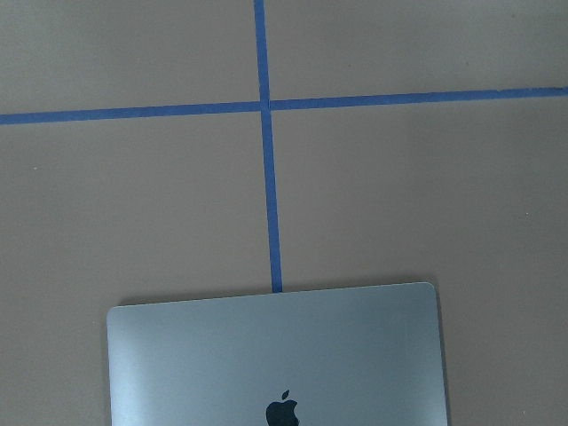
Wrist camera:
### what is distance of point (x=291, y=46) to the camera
That's 0.406 meters.

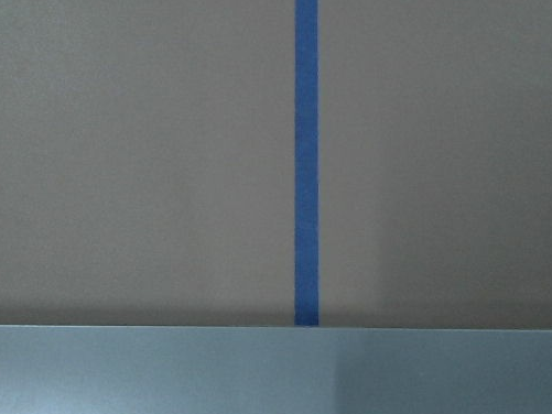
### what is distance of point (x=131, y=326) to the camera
That's 0.207 meters.

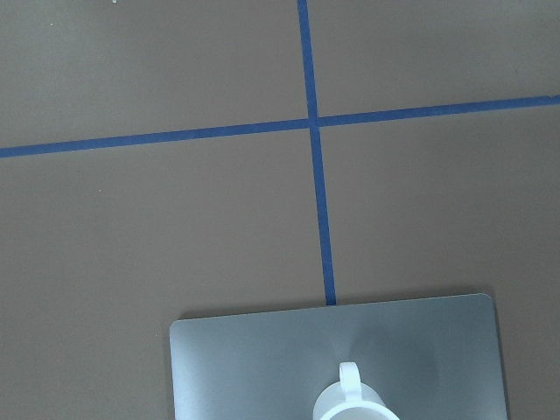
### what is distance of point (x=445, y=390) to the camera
That's 0.375 meters.

